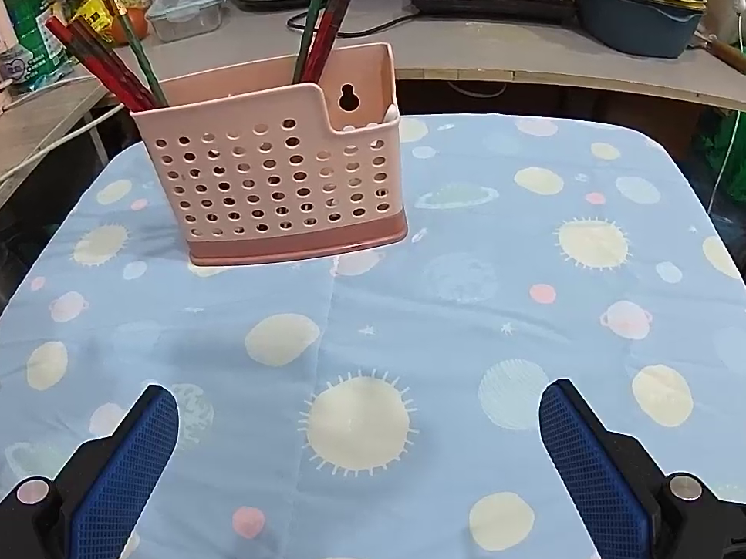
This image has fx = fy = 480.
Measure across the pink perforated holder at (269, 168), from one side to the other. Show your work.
Physical size ≈ 15.8 cm
Opposite edges: (258, 60), (288, 259)
Apparent size = √((288 - 258)² + (259 - 60)²) = 201 px
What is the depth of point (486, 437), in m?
0.258
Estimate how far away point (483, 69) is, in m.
0.555
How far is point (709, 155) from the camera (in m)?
0.720
